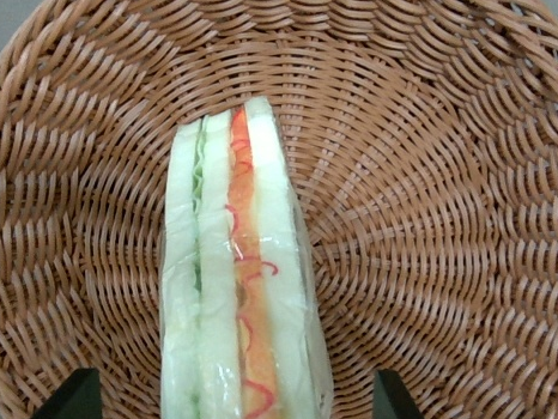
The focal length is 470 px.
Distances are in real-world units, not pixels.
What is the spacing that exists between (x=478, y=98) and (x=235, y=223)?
12.8cm

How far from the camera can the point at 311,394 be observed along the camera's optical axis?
13.9cm

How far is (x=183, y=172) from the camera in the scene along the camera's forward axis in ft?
0.605

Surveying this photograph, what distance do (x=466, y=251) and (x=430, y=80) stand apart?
86mm

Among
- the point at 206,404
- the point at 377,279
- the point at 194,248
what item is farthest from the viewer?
the point at 377,279

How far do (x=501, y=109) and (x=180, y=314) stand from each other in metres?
0.162

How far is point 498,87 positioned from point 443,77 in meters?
0.026

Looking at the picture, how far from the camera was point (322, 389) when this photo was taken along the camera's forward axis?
155mm

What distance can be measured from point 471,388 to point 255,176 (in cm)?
15.9

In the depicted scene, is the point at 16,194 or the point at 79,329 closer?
the point at 16,194

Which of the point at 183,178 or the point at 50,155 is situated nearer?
the point at 183,178

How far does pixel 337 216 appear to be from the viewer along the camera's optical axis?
0.234 m

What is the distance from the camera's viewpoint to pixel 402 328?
0.787 ft

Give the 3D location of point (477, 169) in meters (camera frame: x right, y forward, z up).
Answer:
(0.098, 0.231, 0.020)

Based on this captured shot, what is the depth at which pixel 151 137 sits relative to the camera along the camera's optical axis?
0.231 meters

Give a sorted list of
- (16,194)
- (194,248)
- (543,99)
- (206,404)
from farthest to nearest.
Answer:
1. (16,194)
2. (543,99)
3. (194,248)
4. (206,404)

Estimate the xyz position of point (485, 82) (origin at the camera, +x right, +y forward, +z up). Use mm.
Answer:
(90, 204, 55)

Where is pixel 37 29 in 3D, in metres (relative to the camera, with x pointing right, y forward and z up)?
(-0.096, 0.186, 0.072)

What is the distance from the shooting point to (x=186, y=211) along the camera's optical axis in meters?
0.173

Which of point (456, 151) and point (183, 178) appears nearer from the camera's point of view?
point (183, 178)

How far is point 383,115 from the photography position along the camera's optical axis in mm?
226

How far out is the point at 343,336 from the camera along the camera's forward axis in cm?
24.2

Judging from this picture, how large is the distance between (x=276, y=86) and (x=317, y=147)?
36mm
